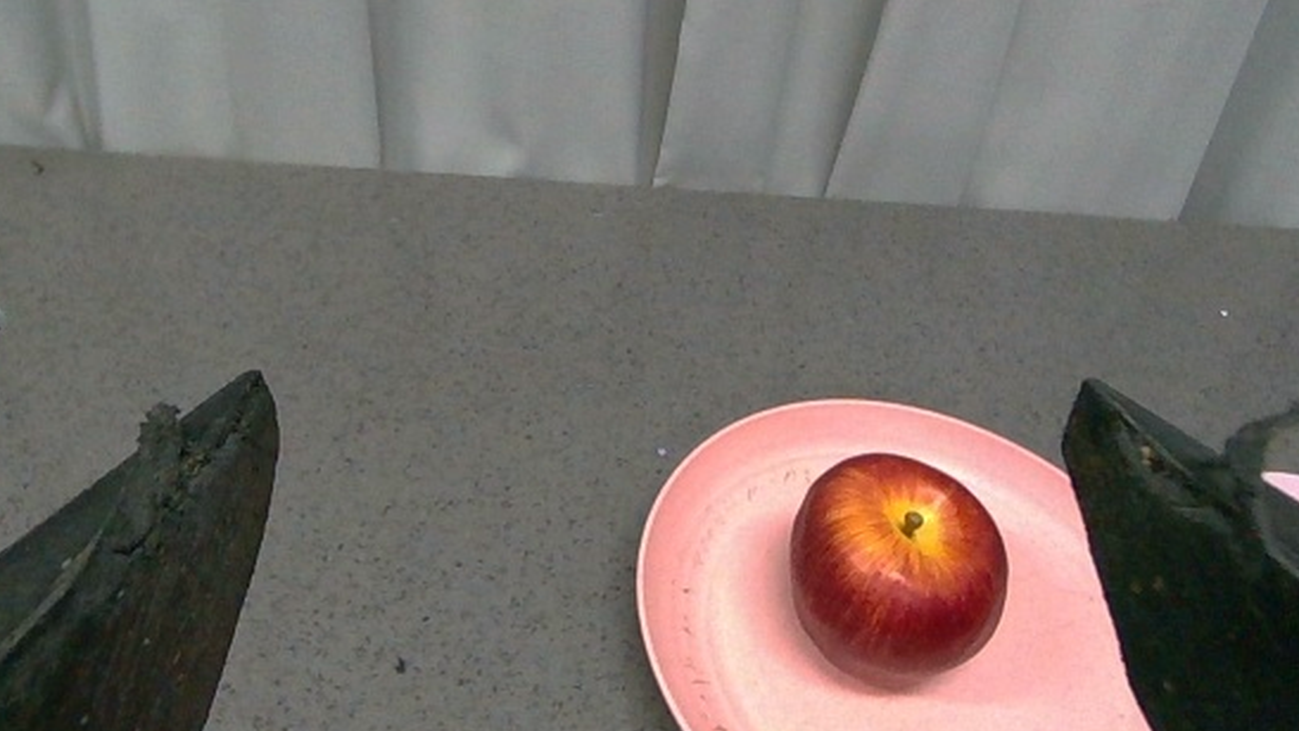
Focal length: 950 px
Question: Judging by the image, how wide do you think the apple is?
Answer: Around 77mm.

